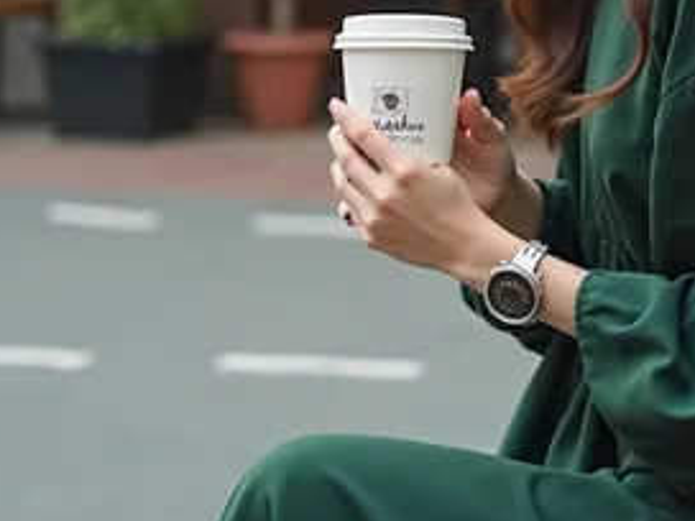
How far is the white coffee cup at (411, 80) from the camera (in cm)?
206.6
